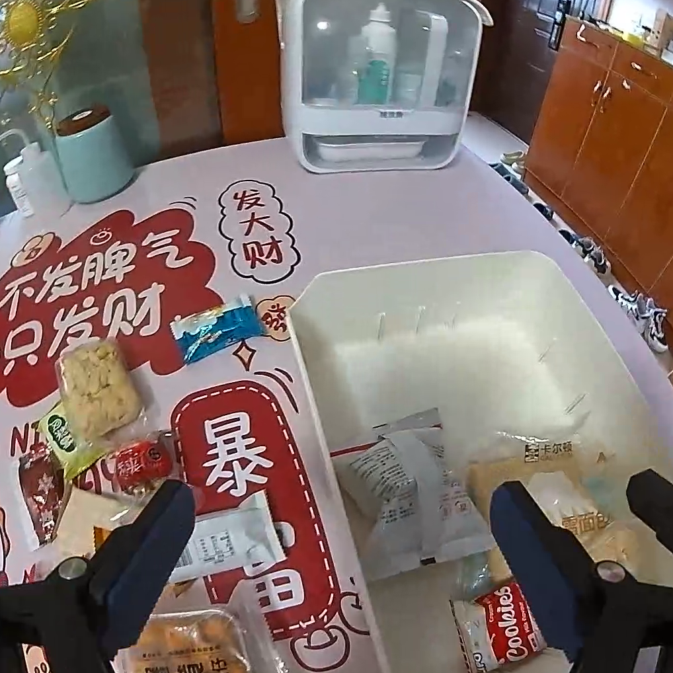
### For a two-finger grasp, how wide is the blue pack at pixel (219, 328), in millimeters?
Approx. 37mm

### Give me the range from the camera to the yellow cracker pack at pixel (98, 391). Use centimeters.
Approx. 28.7cm

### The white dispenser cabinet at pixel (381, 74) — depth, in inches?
Approx. 16.6in

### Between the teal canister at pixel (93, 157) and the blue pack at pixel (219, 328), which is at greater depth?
The teal canister

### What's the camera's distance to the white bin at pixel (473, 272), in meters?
Approx. 0.322m

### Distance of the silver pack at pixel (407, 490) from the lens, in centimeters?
Approx. 23.7cm

